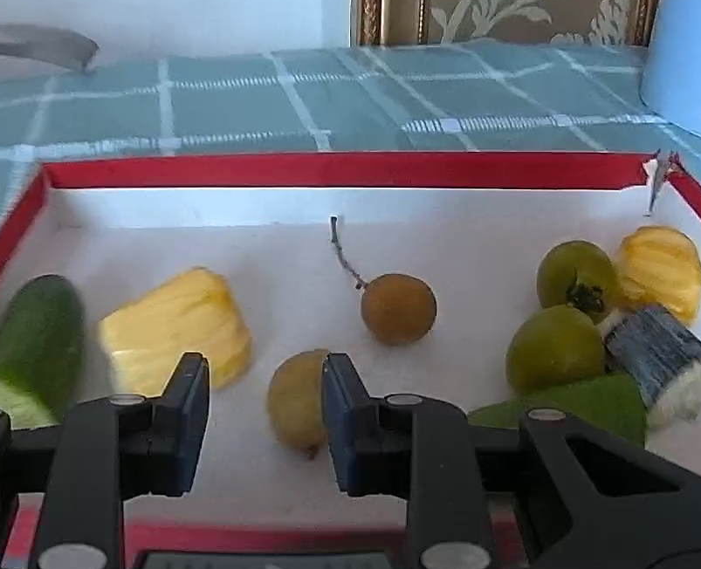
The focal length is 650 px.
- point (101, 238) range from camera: 28.5cm
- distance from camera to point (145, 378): 20.3cm
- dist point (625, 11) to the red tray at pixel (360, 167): 57.7cm
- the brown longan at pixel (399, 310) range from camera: 23.2cm
